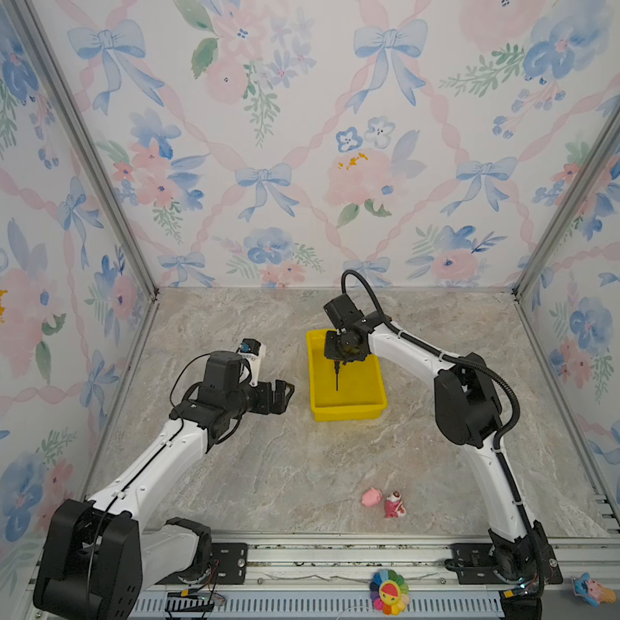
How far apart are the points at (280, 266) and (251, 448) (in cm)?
55.6
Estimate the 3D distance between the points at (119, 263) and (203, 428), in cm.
71.8
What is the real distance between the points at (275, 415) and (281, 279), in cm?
46.3
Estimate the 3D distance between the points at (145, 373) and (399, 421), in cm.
67.8
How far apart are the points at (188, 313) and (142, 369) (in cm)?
21.4
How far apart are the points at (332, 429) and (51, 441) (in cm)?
60.2
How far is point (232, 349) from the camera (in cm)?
108.8
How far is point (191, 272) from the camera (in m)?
1.212
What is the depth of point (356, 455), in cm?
89.7
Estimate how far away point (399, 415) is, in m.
0.959
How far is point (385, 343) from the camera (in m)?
0.716
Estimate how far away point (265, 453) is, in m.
0.898
